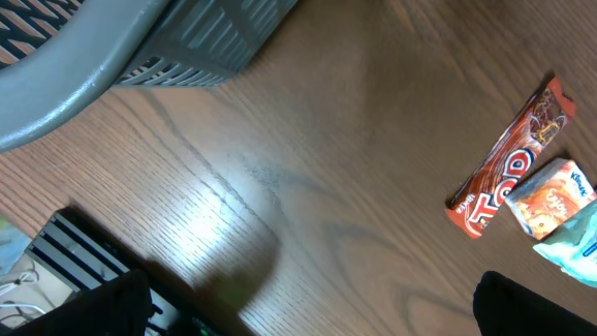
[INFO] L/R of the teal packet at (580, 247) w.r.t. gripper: right
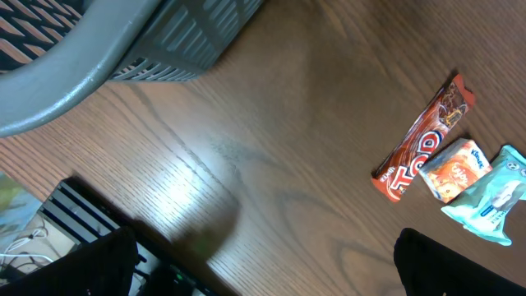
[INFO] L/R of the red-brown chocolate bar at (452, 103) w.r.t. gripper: right
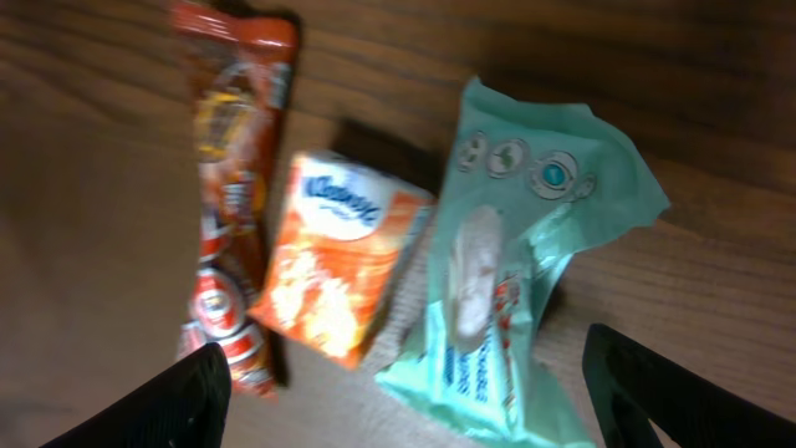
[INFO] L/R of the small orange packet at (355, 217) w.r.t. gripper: left
